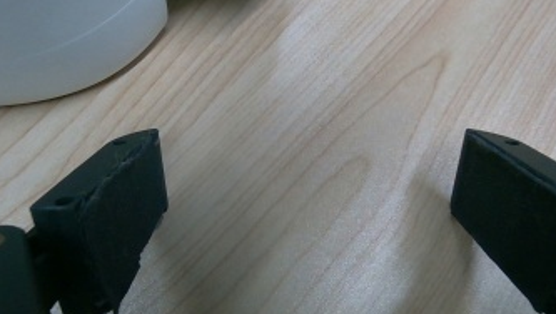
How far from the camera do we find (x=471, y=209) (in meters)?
0.087

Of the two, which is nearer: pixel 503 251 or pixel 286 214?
pixel 503 251

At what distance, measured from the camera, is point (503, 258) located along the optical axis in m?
0.078

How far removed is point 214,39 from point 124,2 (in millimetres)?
33

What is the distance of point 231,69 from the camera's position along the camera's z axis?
122 mm

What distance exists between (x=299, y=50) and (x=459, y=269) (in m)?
0.084

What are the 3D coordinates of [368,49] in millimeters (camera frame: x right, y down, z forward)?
(31, -37, 126)

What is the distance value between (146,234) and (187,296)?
0.021m

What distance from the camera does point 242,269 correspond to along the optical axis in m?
0.095

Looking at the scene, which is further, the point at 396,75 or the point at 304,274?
the point at 396,75

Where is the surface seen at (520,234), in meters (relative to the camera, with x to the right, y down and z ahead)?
(0.050, 0.016, 0.073)

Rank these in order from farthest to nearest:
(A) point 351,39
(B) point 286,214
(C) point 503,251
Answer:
1. (A) point 351,39
2. (B) point 286,214
3. (C) point 503,251

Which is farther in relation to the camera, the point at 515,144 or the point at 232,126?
the point at 232,126

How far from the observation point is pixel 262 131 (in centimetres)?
11.2

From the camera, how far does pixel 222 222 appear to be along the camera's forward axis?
100 mm

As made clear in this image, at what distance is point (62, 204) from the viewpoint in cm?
6.5

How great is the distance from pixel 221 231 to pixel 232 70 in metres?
0.054

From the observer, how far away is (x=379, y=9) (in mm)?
134

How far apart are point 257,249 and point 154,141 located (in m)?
0.039

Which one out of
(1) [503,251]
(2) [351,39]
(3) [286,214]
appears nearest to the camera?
(1) [503,251]

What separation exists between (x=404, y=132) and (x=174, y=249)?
0.249 ft

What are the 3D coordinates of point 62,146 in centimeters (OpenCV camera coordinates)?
(-6.5, -0.3, 11.0)

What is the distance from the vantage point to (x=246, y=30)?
129 millimetres
